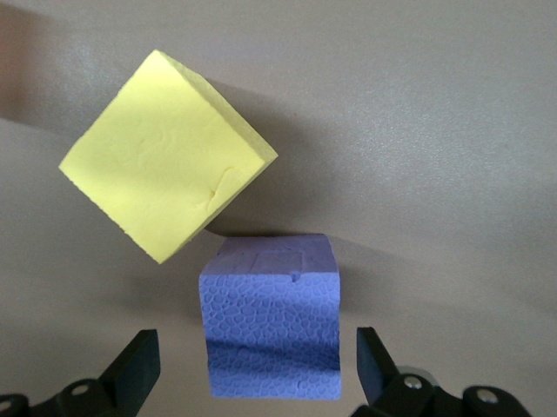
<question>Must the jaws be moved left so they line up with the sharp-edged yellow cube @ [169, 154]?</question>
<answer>yes</answer>
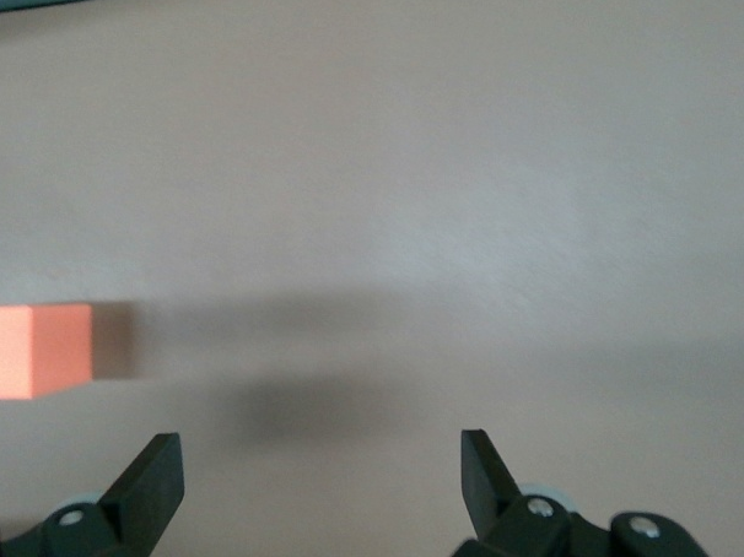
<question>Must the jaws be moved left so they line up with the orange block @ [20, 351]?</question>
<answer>yes</answer>
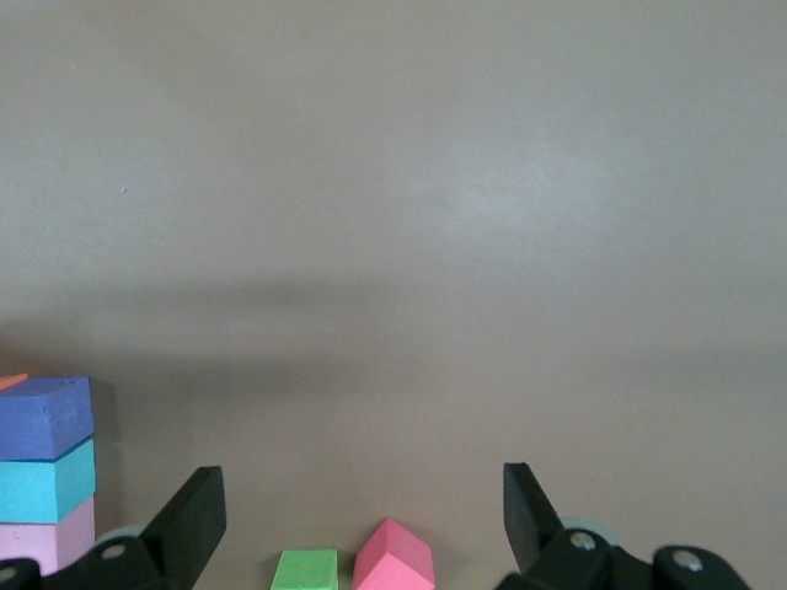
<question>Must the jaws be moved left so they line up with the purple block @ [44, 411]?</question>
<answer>yes</answer>
